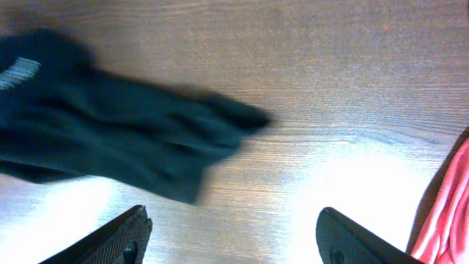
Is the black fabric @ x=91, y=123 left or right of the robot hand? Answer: Relative to the gripper, the black fabric @ x=91, y=123 is on the left.
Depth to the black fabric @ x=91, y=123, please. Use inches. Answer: Along the camera's viewing axis, the black fabric @ x=91, y=123 is 13.7in out.
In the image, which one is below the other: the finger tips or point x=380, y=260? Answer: Point x=380, y=260 appears below the finger tips in the image.
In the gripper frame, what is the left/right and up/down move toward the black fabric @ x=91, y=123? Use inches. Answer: To line the gripper up with the black fabric @ x=91, y=123 in its own frame, it should move 8.2in left and 2.5in down.
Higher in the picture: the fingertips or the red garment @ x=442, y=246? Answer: In the picture, the fingertips appear higher than the red garment @ x=442, y=246.
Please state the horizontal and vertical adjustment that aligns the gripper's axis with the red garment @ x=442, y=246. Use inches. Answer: The alignment correction needed for the red garment @ x=442, y=246 in the gripper's frame is 10.2in right and 7.1in down.
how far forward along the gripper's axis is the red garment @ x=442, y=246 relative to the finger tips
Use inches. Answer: The approach depth from the fingertips to the red garment @ x=442, y=246 is about 5.4in.
